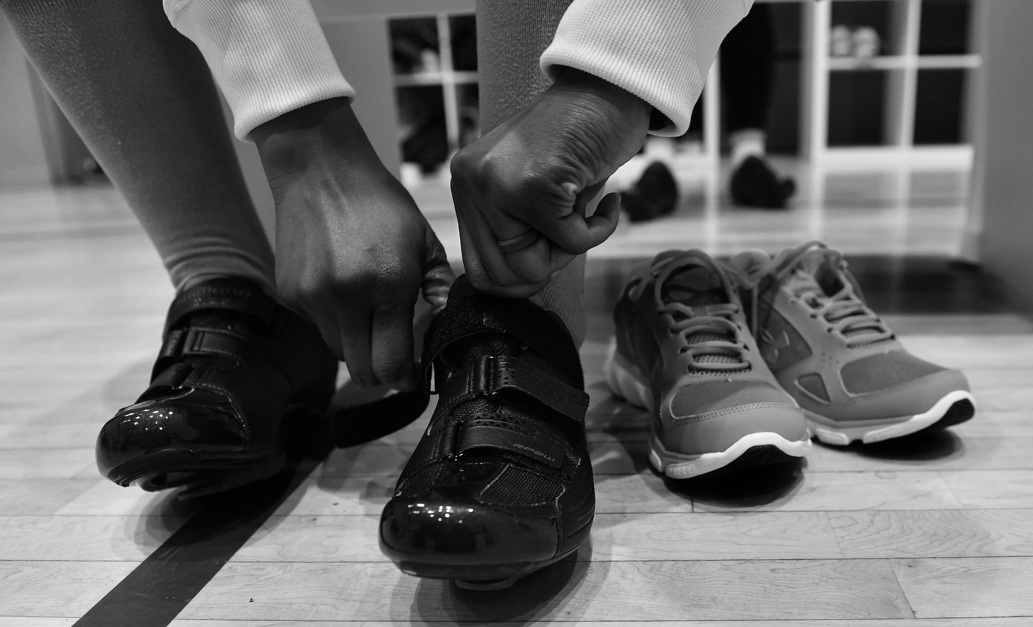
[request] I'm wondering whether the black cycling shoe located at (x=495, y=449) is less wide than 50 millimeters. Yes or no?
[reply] No.
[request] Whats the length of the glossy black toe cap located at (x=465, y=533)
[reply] Approximately 88 millimeters.
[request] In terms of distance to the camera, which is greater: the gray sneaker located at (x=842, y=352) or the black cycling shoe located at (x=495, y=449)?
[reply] The gray sneaker.
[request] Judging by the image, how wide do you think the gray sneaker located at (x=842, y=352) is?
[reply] Approximately 85 millimeters.
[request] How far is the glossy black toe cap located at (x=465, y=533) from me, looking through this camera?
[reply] Approximately 472 millimeters.
